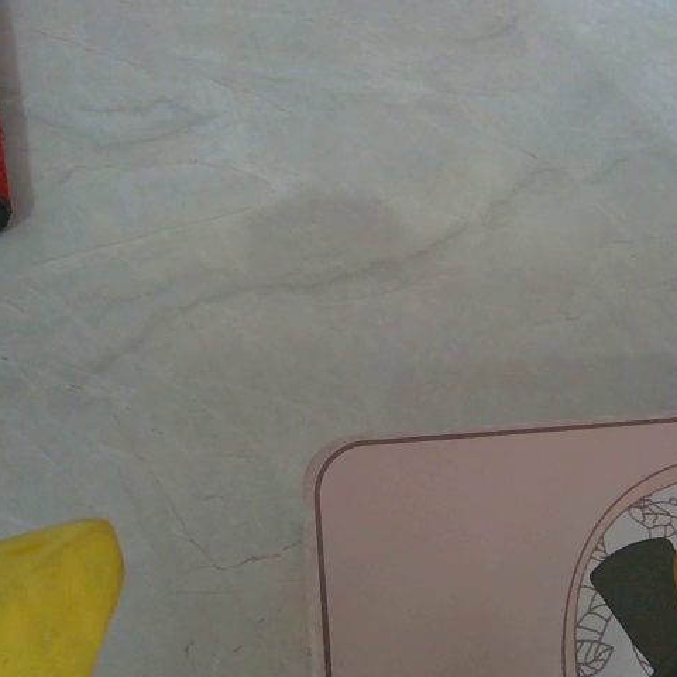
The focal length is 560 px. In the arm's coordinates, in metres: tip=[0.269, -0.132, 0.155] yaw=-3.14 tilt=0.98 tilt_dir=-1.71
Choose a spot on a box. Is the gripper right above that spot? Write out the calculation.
Box: pixel (487, 552)
Going straight down, the gripper lands at: (353, 582)
Gap right in the image: about 0.035 m
Gap up in the image: about 0.008 m
Image right, in the arm's axes = (cos(yaw), sin(yaw)) = (cos(-3.14), sin(-3.14)) = (-1.000, -0.002)
Image up, in the arm's axes = (-sin(yaw), cos(yaw)) = (0.002, -1.000)
Move = gap right * image right + gap up * image up = 0.035 * (-1.000, -0.002) + 0.008 * (0.002, -1.000) = (-0.035, -0.008) m
Target = tip + move = (0.269, -0.132) + (-0.035, -0.008) = (0.234, -0.140) m
Length of the move = sqrt((-0.035)^2 + (-0.008)^2) = 0.036 m
Lined up (within 0.02 m)? 0.036 >= 0.02, so no
